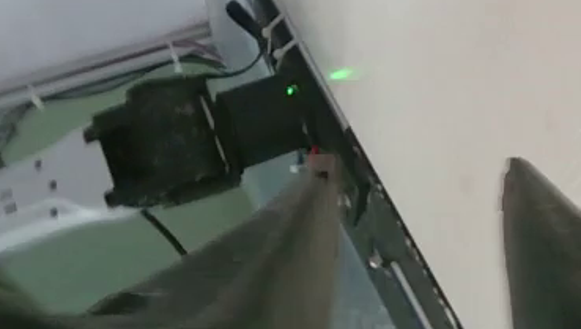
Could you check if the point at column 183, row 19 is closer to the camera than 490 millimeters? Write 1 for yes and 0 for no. 0
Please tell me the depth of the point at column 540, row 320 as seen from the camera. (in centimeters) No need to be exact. The depth is 9 centimeters.
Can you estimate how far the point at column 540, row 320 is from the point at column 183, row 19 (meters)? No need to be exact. 0.81 meters
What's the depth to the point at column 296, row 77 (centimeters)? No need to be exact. Maybe 53 centimeters.
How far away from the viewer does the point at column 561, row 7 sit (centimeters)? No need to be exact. 22 centimeters.
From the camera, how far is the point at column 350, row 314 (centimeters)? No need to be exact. Estimated at 68 centimeters.
